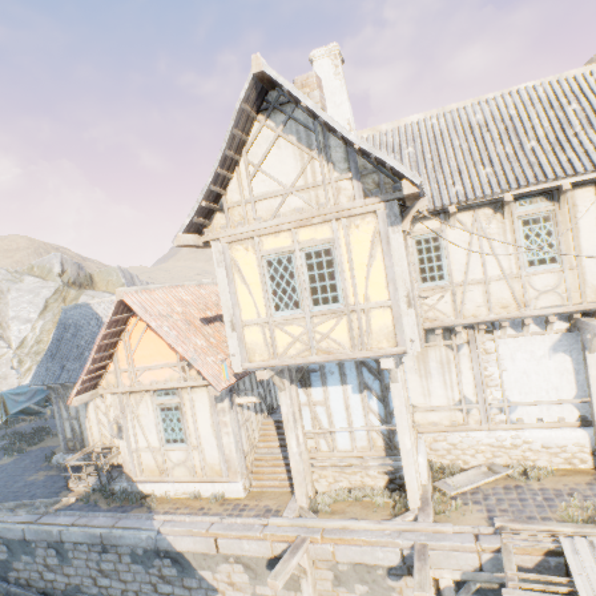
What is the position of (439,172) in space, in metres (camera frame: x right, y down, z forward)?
(3.67, -3.29, 11.53)

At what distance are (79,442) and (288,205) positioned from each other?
13813 millimetres

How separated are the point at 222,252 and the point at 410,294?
13.5 feet

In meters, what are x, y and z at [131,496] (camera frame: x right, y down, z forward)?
(-5.03, 5.97, 12.33)

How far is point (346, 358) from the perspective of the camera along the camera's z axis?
8.88m

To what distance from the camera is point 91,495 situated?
1335cm

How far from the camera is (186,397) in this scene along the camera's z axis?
1228 cm

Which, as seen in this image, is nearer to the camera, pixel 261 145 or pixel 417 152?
pixel 261 145

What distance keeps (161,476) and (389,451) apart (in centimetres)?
693

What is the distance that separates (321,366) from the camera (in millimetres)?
11278

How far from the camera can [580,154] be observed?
1026 centimetres

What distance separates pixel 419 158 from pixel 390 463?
26.7ft

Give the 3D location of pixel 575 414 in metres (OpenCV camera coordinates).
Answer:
(6.94, 2.94, 11.26)

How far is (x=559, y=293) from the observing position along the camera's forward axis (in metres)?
10.6

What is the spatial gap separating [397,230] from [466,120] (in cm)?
595

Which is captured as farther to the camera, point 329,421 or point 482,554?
point 329,421

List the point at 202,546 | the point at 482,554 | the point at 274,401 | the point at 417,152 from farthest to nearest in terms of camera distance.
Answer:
the point at 274,401, the point at 417,152, the point at 202,546, the point at 482,554

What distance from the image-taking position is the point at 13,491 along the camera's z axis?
14551 mm

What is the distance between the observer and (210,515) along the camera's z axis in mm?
11128

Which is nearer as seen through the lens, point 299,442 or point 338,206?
point 338,206

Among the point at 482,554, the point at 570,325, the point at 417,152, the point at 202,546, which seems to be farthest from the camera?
the point at 417,152

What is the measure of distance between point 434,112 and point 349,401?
8709 mm

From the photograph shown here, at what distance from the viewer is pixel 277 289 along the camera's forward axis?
9237 millimetres
